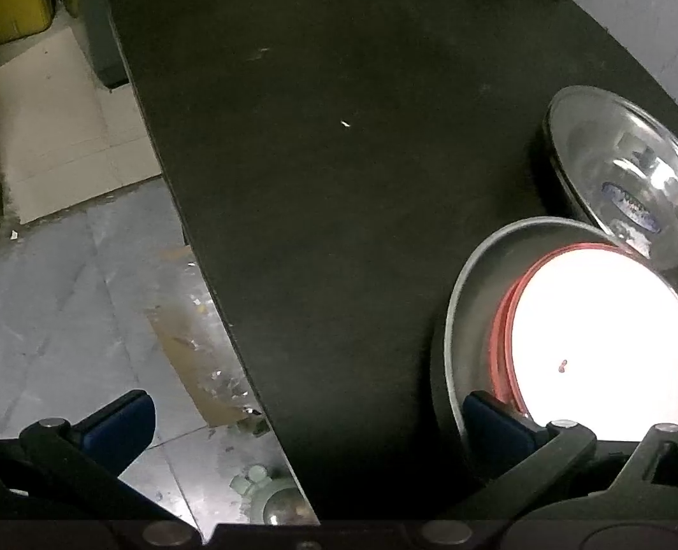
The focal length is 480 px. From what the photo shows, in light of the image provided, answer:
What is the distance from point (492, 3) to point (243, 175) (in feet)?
1.036

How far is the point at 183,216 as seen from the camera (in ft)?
0.682

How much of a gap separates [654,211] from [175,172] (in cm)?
29.4

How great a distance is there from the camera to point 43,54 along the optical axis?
4.087ft

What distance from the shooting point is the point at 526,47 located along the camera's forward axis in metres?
0.344

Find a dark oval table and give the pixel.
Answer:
(335,111)

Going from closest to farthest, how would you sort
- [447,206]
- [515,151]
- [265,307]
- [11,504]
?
1. [11,504]
2. [265,307]
3. [447,206]
4. [515,151]

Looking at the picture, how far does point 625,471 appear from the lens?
0.072 metres

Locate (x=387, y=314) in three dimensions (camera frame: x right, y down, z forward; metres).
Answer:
(0.021, 0.017, 0.204)

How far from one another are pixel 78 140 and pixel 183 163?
113.0 centimetres

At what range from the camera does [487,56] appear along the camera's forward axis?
0.320 meters

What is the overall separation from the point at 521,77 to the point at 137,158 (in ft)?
3.419

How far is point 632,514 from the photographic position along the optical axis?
0.059 meters

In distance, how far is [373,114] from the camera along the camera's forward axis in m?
0.261

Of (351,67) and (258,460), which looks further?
(258,460)

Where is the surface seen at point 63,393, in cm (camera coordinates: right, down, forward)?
(-55.0, 23.8, 82.2)

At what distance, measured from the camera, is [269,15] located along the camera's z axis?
0.963 feet

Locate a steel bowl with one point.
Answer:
[456, 327]

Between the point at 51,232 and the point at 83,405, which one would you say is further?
the point at 51,232
